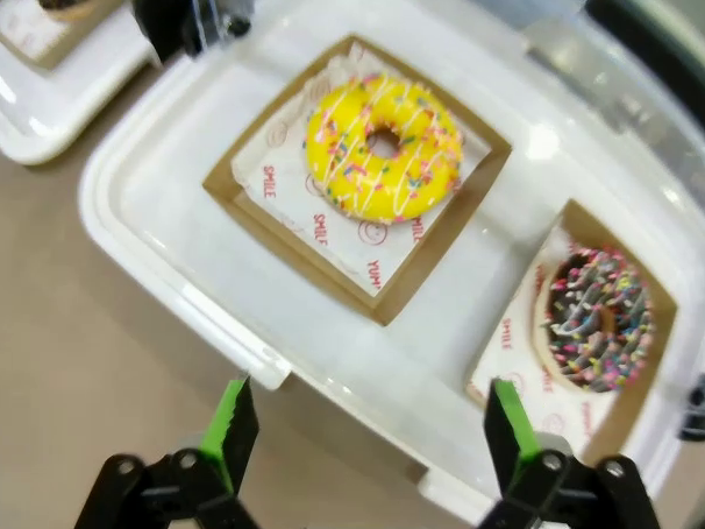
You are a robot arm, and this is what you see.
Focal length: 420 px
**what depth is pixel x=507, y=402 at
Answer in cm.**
11.3

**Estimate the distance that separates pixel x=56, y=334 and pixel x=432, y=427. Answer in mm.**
252

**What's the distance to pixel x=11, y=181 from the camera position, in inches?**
9.5

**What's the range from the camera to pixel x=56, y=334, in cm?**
23.0

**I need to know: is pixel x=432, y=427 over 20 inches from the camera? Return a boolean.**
false

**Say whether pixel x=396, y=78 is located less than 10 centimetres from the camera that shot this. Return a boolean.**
false

